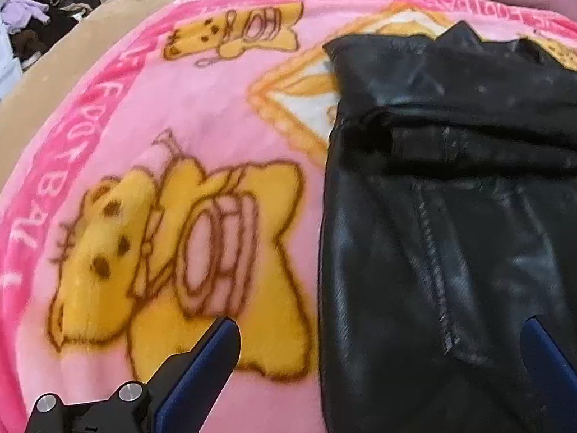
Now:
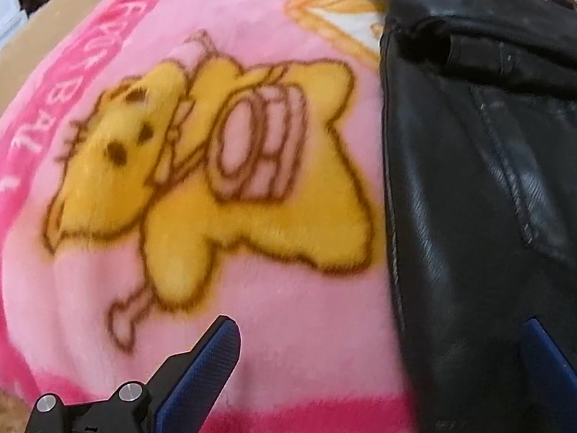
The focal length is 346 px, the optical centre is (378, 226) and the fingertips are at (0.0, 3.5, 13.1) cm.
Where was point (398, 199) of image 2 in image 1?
[327, 321]
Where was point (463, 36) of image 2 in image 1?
[406, 128]
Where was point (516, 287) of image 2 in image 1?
[430, 393]
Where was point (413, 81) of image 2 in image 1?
[350, 192]
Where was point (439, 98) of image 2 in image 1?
[375, 206]
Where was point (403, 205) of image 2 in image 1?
[330, 327]
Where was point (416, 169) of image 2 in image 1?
[344, 291]
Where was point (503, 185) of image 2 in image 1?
[430, 293]
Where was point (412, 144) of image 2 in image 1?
[342, 265]
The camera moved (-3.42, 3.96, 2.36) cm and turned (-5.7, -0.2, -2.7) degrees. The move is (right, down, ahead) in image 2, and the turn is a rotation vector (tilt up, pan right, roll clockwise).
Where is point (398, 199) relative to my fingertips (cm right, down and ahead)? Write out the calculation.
In image 1: (327, 321)
Lens distortion: small
Without the rotation = (327, 321) rotated by (5.7, 0.2, 2.7) degrees = (326, 282)
Disparity in y = 282 − 199 = 83 px
Pixels from centre = 282 − 226 = 56 px
Depth = (focal length × move down − pixels from centre × move ahead) / disparity = (346 × 3.96 − 56 × 2.36) / 83 = (1370.16 − 132.16) / 83 = 1238 / 83 = 14.9 cm
Right of the camera = (x − centre x) × depth / focal length = (398 − 378) × 14.9 / 346 = 0.9 cm
Down from the camera = (y − centre y) × depth / focal length = (199 − 226) × 14.9 / 346 = -1.2 cm
Offset = (right, down, depth) − fingertips = (0.9, -1.2, 14.9) − (0.0, 3.5, 13.1) = (0.9, -4.7, 1.8) cm
Between the fingers? no
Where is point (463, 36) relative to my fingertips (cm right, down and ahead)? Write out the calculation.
In image 1: (406, 128)
Lens distortion: too large to triangulate
Depth by eye ≈ 21.6 cm
Right of the camera ≈ 6.1 cm
Down from the camera ≈ -13.6 cm
Offset = (right, down, depth) − fingertips = (6.1, -13.6, 21.6) − (0.0, 3.5, 13.1) = (6.1, -17.1, 8.5) cm
Between the fingers? no
